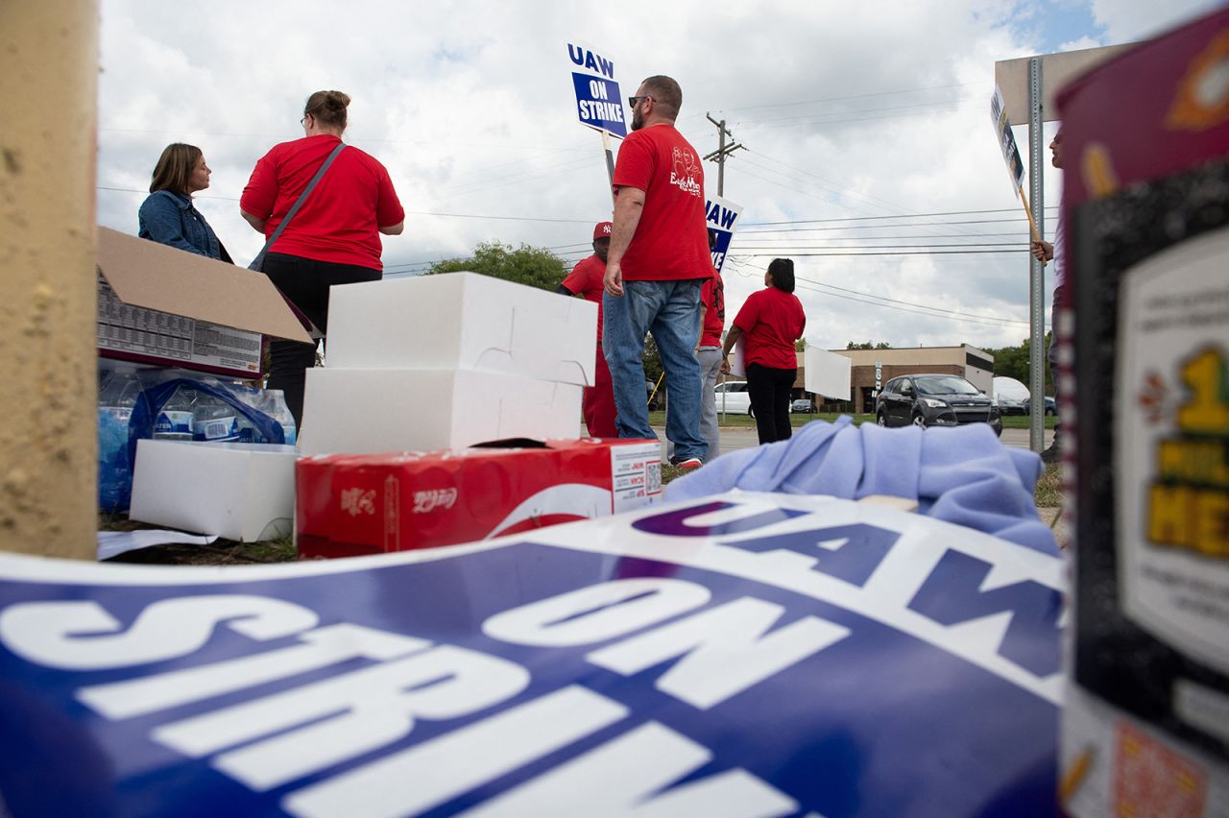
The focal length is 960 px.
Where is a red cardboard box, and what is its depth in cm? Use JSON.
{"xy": [465, 493], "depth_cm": 110.0}
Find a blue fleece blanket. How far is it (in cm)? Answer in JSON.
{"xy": [895, 469], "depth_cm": 109.3}
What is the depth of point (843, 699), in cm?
65.2
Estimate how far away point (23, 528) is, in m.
0.780
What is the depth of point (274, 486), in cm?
134.3
